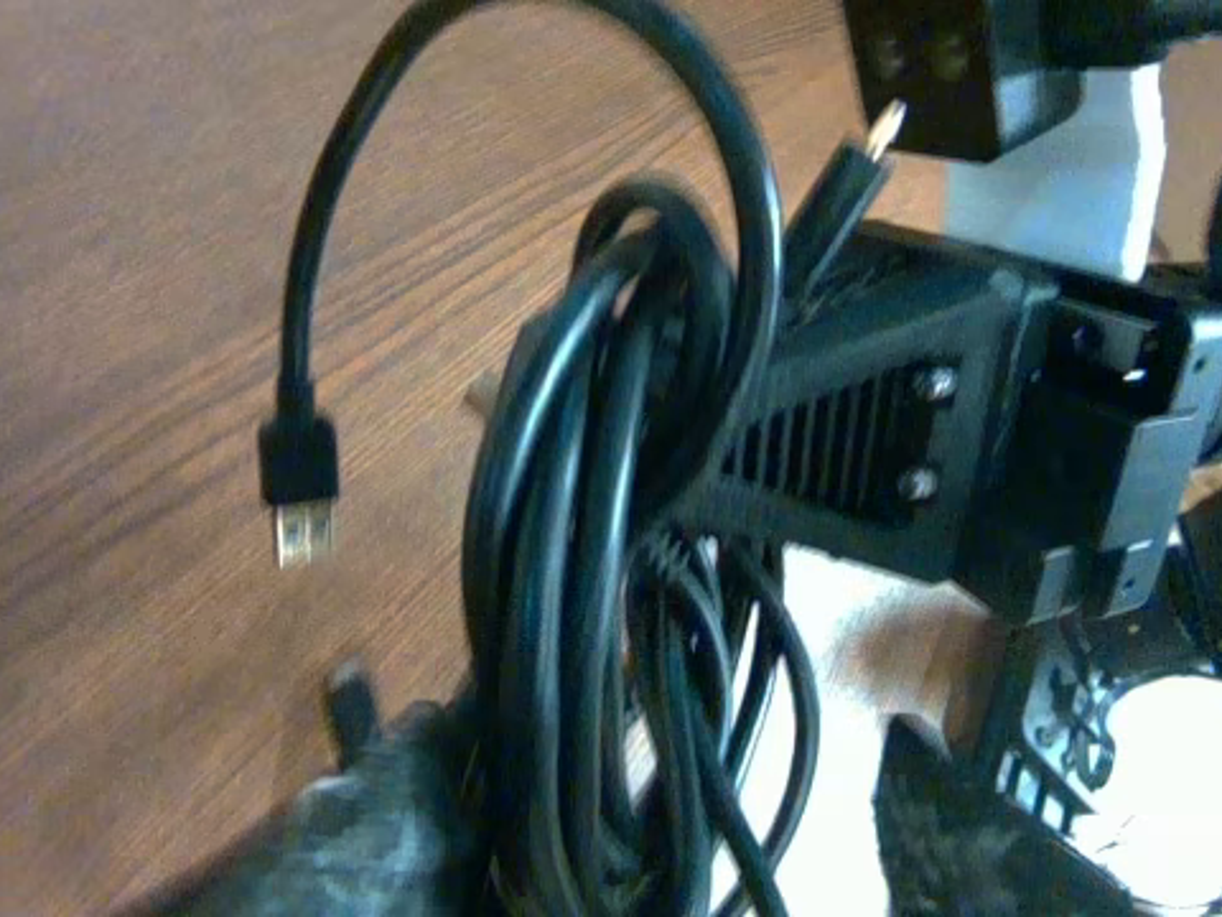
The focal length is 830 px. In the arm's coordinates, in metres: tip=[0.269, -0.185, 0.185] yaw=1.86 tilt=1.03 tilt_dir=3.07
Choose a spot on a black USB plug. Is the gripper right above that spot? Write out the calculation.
Black USB plug: at (808, 255)
Where the gripper would land: (339, 827)
Offset right in the image ≈ 0.029 m
Offset up in the image ≈ 0.090 m
Image right, in the arm's axes = (cos(yaw), sin(yaw)) = (cos(1.86), sin(1.86)) = (-0.285, 0.958)
Image up, in the arm's axes = (-sin(yaw), cos(yaw)) = (-0.958, -0.285)
Move = offset right × image right + offset up × image up = 0.029 × (-0.285, 0.958) + 0.090 × (-0.958, -0.285) = (-0.094, 0.002) m
New position = tip + move = (0.269, -0.185) + (-0.094, 0.002) = (0.175, -0.183) m
Distance to move = √((-0.094)² + 0.002²) = 0.094 m
Lined up (within 0.02 m)? 0.094 ≥ 0.02, so no
